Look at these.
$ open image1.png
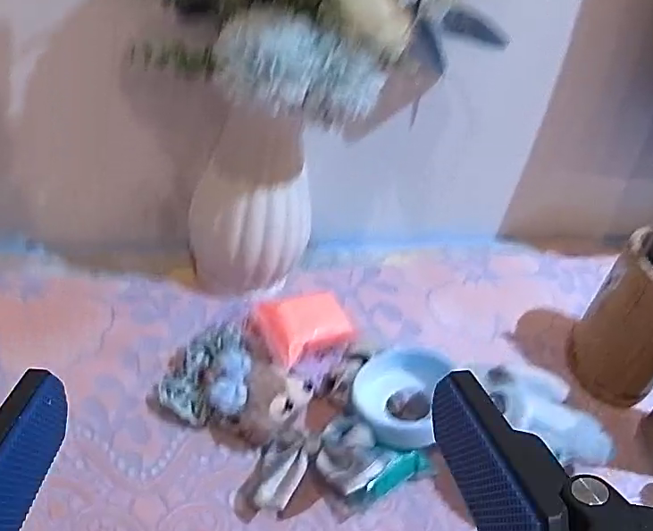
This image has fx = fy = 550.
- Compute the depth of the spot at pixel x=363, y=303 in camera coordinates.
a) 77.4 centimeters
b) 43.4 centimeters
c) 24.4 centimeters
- b)
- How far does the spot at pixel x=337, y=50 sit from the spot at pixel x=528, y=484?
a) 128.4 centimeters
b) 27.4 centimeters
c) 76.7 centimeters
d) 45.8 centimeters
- b)
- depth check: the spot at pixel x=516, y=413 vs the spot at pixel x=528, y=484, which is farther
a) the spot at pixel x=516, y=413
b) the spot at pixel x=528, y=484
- a)
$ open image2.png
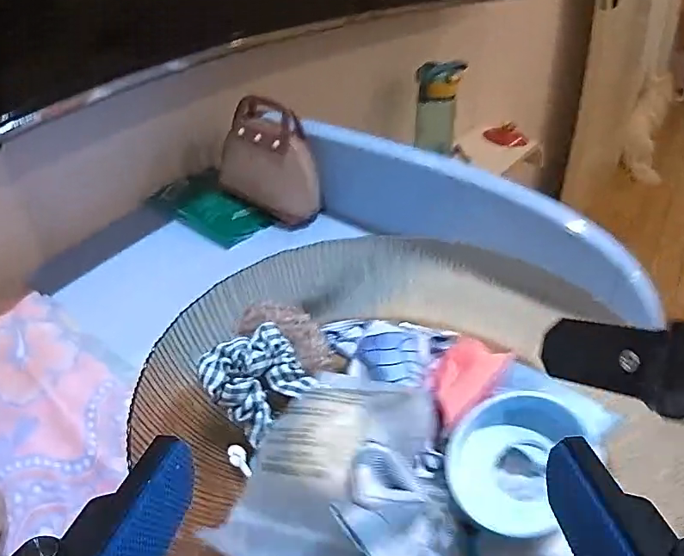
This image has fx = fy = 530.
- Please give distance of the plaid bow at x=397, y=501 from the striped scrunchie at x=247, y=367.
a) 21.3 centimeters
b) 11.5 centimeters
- b)
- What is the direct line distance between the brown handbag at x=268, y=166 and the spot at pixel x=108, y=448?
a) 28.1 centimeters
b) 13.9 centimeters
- a)
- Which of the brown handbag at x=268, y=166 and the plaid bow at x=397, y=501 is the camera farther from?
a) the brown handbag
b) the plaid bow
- a)
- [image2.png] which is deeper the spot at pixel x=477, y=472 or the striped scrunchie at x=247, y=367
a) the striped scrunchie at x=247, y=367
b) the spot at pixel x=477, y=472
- a)
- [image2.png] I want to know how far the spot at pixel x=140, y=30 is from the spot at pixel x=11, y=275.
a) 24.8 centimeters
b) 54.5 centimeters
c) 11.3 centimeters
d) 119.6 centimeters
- a)
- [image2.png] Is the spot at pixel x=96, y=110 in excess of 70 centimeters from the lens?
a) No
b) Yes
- a)
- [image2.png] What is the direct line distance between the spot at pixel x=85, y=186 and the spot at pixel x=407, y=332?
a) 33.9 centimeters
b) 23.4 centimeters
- a)
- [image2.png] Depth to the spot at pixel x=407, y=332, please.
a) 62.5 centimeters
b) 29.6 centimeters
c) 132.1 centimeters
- b)
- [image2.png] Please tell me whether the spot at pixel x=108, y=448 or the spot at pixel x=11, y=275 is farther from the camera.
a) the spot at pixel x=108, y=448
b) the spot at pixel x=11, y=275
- b)
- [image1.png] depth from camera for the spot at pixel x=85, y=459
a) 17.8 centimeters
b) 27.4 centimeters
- b)
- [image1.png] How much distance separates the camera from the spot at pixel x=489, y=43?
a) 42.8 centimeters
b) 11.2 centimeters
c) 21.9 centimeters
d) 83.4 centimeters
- a)
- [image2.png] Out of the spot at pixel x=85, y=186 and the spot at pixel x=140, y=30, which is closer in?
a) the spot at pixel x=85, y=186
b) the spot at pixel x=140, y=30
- b)
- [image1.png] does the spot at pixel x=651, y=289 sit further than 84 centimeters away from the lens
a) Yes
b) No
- b)
